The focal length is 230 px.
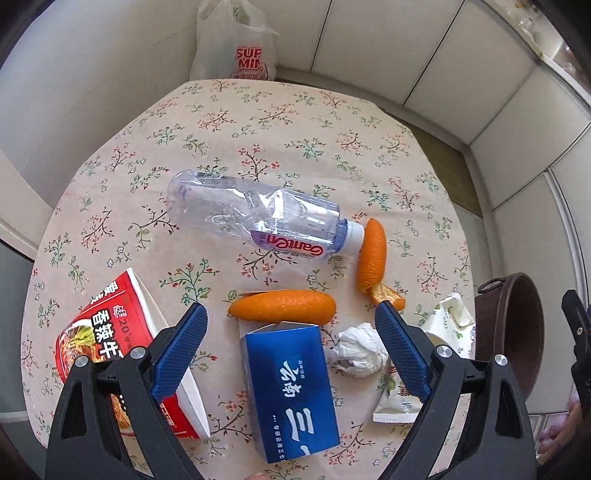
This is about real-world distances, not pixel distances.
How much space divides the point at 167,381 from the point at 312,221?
0.501 ft

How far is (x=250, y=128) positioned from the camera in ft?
0.922

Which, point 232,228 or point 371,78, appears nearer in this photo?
point 232,228

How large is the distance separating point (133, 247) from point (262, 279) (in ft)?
0.461

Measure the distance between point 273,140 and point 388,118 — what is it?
256 mm

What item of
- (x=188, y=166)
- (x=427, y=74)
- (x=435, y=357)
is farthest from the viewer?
(x=427, y=74)

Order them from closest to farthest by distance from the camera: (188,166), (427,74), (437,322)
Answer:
(437,322), (188,166), (427,74)

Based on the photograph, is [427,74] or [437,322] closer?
[437,322]

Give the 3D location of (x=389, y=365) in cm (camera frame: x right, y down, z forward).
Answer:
(9.9, 12.2, 19.1)

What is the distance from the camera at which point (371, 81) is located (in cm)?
68.2

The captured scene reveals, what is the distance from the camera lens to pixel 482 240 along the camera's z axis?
0.657 m

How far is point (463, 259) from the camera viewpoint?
266 millimetres

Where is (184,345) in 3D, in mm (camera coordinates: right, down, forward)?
(-46, 43, 83)

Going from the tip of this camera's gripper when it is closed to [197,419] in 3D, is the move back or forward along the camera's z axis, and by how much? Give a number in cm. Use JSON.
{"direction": "back", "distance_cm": 2.5}

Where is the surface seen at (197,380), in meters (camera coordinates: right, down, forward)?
(-0.083, 0.120, 0.163)

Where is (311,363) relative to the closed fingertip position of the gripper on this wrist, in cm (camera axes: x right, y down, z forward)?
(1.5, 5.2, 1.9)

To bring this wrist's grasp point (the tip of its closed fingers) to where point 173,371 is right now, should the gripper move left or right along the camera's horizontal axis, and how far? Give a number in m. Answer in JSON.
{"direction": "left", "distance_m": 0.046}

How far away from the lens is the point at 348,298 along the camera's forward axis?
0.707 feet

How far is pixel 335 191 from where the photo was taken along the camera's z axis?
0.261 metres

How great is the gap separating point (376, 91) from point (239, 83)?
669 millimetres

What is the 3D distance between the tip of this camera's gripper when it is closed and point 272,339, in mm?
43

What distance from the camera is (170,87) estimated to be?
0.502 meters

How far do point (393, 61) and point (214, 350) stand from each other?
0.967 metres

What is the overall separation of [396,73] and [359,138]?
64.1cm

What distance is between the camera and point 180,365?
7.6 centimetres

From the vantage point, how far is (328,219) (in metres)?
0.187

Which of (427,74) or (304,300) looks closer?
(304,300)
